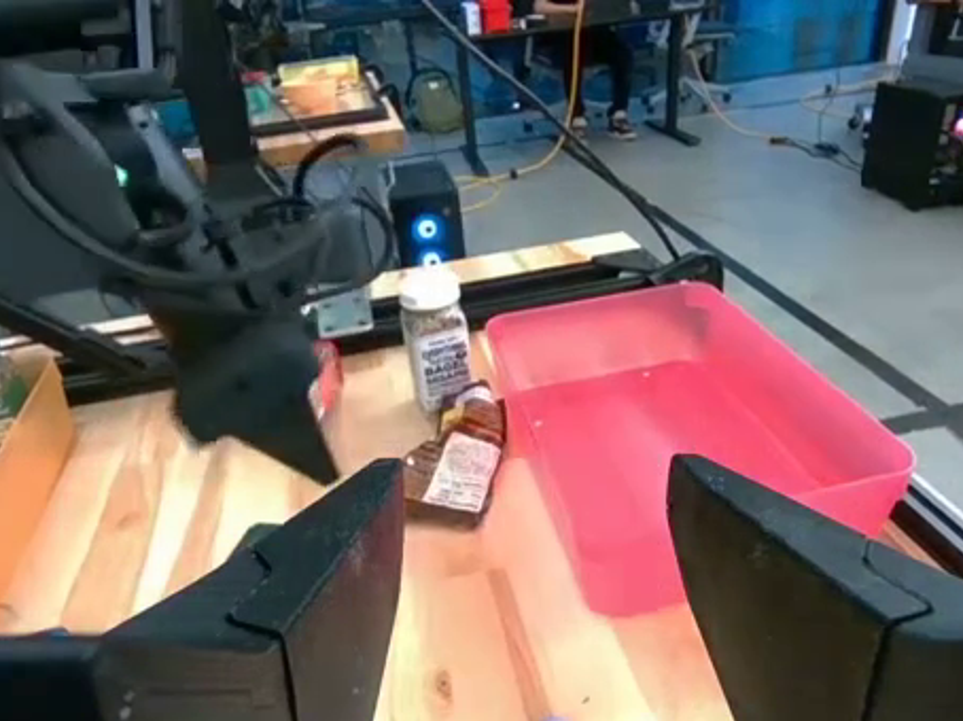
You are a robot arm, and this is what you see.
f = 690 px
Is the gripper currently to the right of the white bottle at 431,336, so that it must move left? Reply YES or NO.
YES

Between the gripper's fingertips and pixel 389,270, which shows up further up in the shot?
pixel 389,270

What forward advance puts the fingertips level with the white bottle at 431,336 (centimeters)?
40.2

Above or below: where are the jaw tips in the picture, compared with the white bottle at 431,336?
below

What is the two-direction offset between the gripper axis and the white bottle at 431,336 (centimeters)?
5.4 left, 9.3 down

